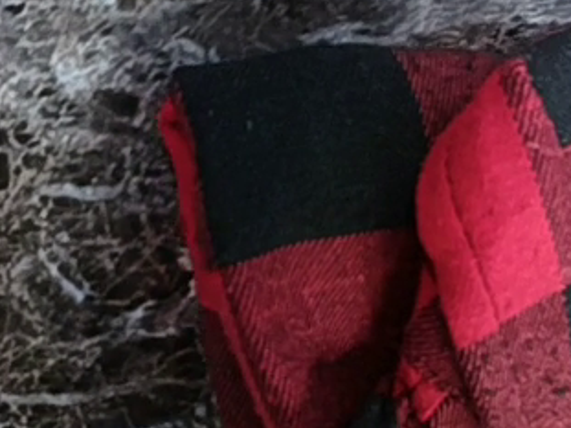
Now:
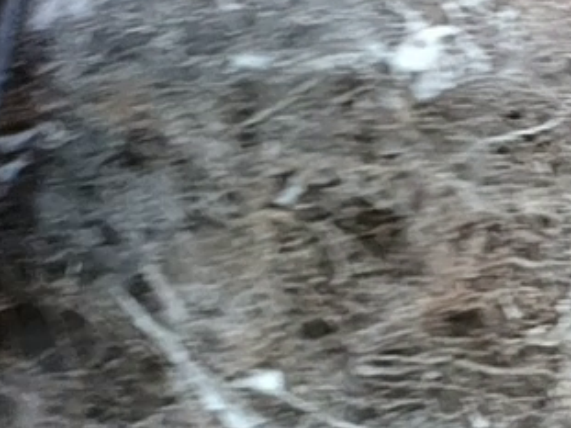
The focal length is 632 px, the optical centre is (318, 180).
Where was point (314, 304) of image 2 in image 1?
out of view
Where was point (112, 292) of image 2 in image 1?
out of view
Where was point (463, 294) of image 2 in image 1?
out of view
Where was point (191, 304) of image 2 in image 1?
out of view
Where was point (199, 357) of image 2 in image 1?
out of view
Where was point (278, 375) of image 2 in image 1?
out of view
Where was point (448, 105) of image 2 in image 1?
out of view
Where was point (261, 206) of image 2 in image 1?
out of view
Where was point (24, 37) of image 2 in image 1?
out of view
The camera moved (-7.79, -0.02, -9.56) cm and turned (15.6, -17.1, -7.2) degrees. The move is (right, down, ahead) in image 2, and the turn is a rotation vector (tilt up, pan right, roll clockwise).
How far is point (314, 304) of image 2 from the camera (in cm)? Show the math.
Same point in image 1: out of view, so can't triangulate
Depth by eye ~ 18.0 cm
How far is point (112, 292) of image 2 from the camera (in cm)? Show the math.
Same point in image 1: out of view, so can't triangulate
Depth by eye ~ 16.7 cm
